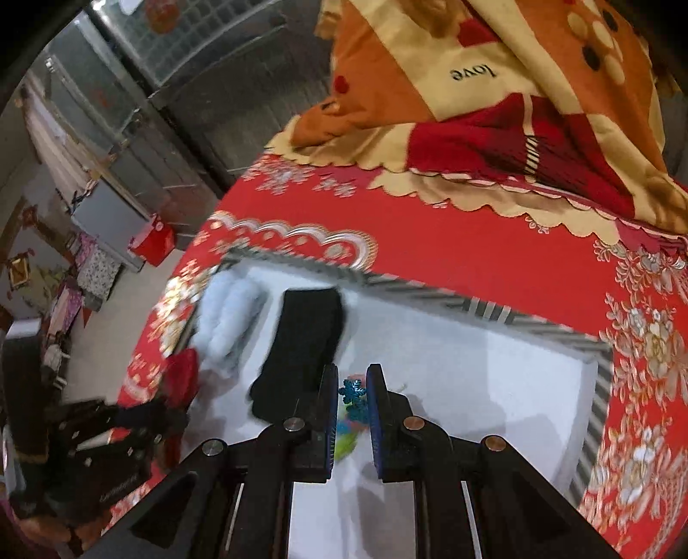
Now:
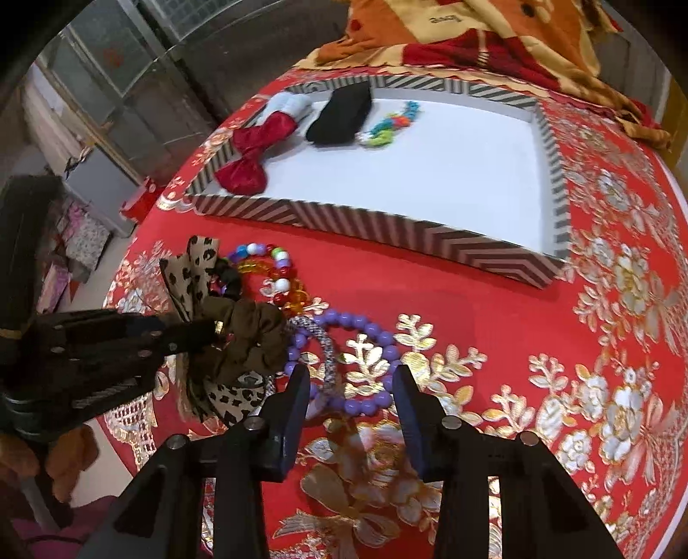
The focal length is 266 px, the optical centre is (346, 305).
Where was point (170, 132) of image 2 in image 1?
[167, 178]
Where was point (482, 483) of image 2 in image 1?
on the gripper
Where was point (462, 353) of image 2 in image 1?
out of view
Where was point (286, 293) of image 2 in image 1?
out of view
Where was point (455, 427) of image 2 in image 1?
on the gripper
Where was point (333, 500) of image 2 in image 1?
out of view
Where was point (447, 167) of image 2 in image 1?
hidden
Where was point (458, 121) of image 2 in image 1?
[472, 386]
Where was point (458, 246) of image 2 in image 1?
out of view
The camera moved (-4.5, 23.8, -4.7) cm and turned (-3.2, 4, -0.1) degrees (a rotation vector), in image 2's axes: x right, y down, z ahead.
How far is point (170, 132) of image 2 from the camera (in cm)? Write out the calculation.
Same point in image 1: (167, 178)
Lens distortion: too large to triangulate
Estimated depth: about 103.3 cm
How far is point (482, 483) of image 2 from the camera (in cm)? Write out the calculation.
Same point in image 1: it moves with the camera, so can't triangulate
Estimated depth: about 4.8 cm
